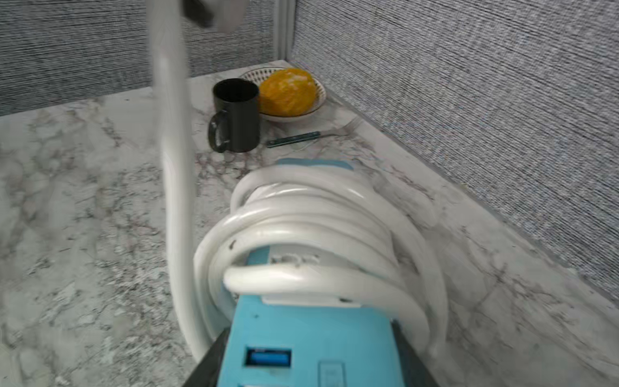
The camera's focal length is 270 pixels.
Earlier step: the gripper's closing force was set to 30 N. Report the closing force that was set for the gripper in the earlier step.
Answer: The gripper's closing force was set to 30 N.
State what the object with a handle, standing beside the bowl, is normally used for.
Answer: It is normally used for holding drinks.
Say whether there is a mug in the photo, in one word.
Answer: Yes
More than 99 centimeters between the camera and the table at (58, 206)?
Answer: no
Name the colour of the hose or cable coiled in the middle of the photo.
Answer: White
